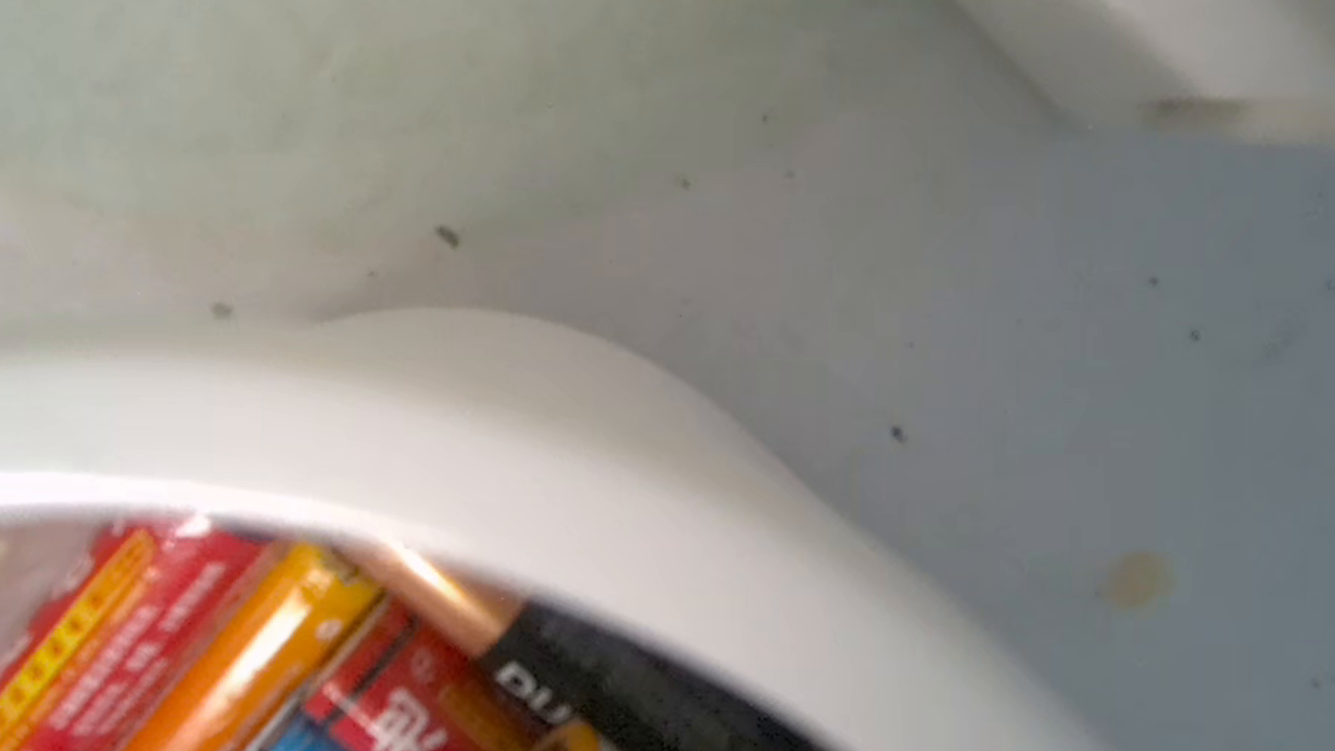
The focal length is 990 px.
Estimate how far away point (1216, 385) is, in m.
0.102
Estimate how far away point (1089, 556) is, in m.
0.104
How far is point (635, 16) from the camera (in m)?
0.098
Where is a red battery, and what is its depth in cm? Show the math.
Position in the image: (152, 589)
Edge pixels: (23, 634), (133, 726)
Span in the image = √((133 − 23)² + (726 − 634)²) = 143 px
Real span ≈ 1.3 cm
Depth = focal length × real span / span in the image = 990 × 1.3 / 143 = 9.0 cm
